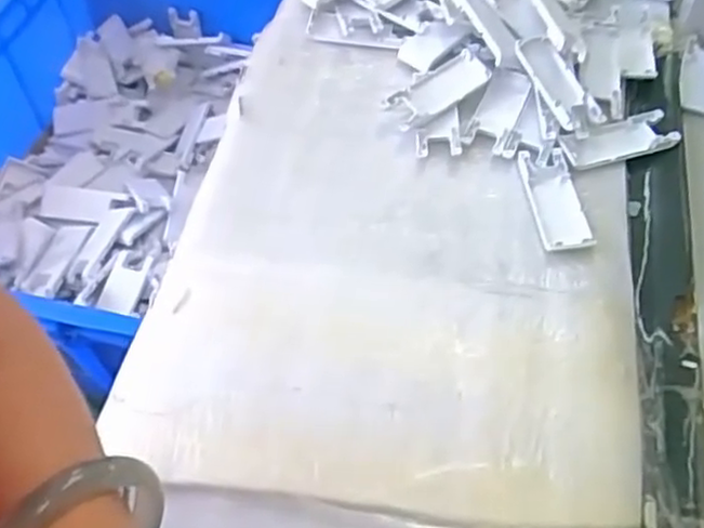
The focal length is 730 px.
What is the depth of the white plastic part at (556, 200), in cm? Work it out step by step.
Edge pixels: (525, 150), (560, 251)
Actual span ~ 9.1 cm
Span in pixels = sqrt((560 - 525)**2 + (251 - 150)**2) = 107 px
Depth = focal length * actual span / span in pixels = 730 * 9.1 / 107 = 62.1 cm
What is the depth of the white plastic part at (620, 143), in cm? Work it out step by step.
Edge pixels: (568, 163), (678, 132)
Actual span ~ 10.3 cm
Span in pixels = sqrt((678 - 568)**2 + (163 - 132)**2) = 114 px
Depth = focal length * actual span / span in pixels = 730 * 10.3 / 114 = 66.0 cm
